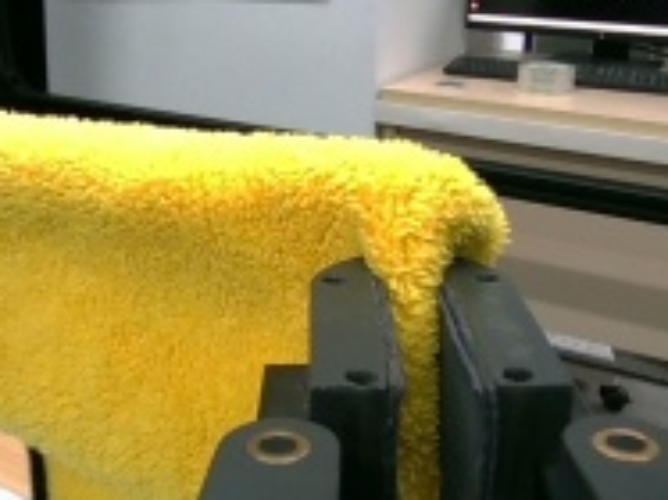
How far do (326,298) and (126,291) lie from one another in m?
0.06

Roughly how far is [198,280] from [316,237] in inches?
1.06

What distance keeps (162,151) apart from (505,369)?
0.232 feet

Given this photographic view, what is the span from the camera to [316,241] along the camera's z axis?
0.347 feet

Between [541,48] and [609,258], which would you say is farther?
[541,48]

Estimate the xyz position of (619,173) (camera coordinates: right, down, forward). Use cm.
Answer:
(46.6, -12.5, 126.7)

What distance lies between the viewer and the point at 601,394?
177.9 centimetres

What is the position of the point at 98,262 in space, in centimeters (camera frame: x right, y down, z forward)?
(-4.1, 0.2, 13.5)

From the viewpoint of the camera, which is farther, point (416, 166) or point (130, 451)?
point (130, 451)

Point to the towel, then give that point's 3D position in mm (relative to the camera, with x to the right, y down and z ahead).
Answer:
(133, 287), at (-34, 7, 133)

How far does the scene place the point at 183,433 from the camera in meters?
0.14

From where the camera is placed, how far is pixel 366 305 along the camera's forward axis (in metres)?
0.09

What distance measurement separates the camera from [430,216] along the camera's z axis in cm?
9.2

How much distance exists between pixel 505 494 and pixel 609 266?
53.40 inches

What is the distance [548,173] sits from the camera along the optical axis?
3.342 ft

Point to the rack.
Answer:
(37, 498)

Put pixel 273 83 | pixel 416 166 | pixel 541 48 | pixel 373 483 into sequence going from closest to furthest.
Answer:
pixel 373 483 < pixel 416 166 < pixel 273 83 < pixel 541 48

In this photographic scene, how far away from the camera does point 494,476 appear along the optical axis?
0.08m

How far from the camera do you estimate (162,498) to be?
0.14m
